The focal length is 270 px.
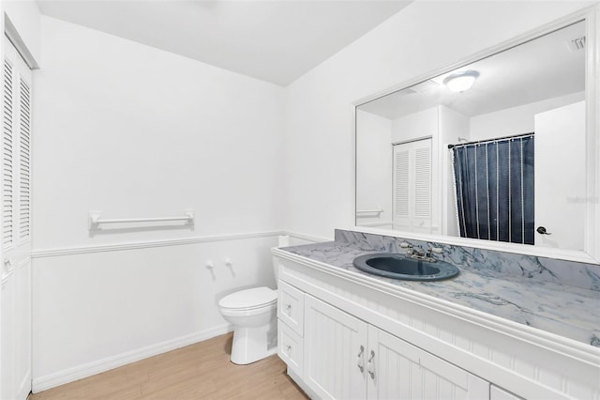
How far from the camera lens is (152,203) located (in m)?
2.08

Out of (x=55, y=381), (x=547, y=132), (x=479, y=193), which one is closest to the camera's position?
(x=547, y=132)

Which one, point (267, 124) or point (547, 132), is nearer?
point (547, 132)

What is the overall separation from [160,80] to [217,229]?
1.27m

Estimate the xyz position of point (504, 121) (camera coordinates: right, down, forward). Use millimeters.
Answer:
(985, -376, 1311)

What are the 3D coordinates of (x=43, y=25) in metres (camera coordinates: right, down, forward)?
(-1.61, -1.09, 1.71)

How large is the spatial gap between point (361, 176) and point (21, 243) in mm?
2105

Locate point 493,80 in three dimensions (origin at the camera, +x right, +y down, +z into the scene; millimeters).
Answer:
(956, -590, 1346)

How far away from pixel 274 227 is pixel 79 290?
1.55 metres

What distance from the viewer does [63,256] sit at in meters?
1.78

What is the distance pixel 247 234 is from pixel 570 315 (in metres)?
2.16

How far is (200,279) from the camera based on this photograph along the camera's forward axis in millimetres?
2291

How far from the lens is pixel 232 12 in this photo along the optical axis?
5.57 ft

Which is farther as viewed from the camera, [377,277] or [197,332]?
[197,332]

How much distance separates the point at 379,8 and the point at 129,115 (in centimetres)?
185

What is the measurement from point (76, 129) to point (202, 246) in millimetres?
1191

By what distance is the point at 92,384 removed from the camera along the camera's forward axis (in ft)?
5.77

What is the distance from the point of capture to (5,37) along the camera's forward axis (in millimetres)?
1334

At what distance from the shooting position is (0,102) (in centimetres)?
121

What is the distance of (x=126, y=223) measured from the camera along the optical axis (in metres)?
1.98

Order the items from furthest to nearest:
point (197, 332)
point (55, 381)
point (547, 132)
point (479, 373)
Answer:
1. point (197, 332)
2. point (55, 381)
3. point (547, 132)
4. point (479, 373)

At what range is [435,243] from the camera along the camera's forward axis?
1546 millimetres

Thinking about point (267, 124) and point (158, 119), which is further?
point (267, 124)
